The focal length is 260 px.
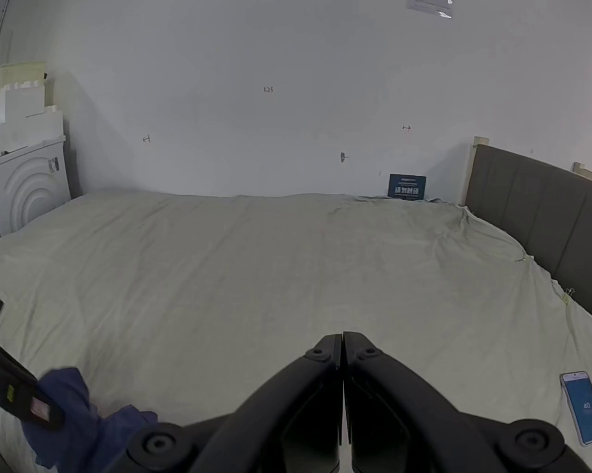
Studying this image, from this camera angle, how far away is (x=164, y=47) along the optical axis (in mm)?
934

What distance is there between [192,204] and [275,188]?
1.225 ft

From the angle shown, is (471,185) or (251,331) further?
(471,185)

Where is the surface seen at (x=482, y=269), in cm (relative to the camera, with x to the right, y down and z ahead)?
(46.3, 9.0, 54.1)

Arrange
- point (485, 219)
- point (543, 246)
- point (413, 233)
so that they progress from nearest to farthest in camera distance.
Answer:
point (543, 246), point (413, 233), point (485, 219)

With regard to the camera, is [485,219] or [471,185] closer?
[485,219]

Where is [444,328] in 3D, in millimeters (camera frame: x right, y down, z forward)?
(263, 174, 406)

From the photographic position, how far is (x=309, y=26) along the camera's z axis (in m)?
0.85

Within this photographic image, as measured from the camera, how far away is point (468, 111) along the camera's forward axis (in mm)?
903

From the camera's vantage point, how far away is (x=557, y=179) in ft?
1.43

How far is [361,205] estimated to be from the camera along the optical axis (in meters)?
1.00

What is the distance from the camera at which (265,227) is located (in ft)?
2.69

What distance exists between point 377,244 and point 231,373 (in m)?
0.50

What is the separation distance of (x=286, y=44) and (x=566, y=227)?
117.0cm

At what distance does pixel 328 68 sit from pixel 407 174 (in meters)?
0.58

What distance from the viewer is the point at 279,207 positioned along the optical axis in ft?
3.26

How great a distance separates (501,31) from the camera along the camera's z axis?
0.69 metres

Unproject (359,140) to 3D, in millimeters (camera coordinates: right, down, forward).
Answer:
(261, -411, 1042)

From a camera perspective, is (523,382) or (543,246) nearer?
(523,382)

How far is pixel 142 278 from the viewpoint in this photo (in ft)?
1.86

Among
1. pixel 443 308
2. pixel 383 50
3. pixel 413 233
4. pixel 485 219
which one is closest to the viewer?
pixel 443 308

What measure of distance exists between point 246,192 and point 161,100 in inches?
24.51

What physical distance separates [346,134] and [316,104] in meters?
0.18
